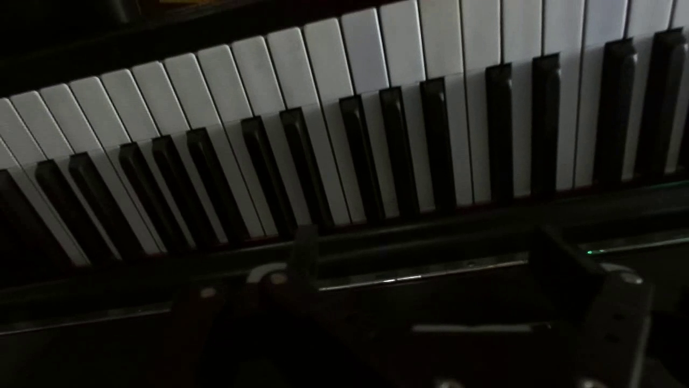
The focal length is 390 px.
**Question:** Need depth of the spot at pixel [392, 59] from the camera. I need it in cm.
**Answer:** Its depth is about 25 cm.

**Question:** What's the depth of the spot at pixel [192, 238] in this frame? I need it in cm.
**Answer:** The depth is 32 cm.

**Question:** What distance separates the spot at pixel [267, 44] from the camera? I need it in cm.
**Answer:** It's 25 cm away.

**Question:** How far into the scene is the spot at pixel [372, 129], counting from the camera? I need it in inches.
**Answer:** Roughly 11 in from the viewpoint.

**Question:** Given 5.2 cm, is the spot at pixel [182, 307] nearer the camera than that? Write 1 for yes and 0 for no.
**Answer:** 0

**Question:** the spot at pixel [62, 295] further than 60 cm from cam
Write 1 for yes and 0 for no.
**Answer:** 0

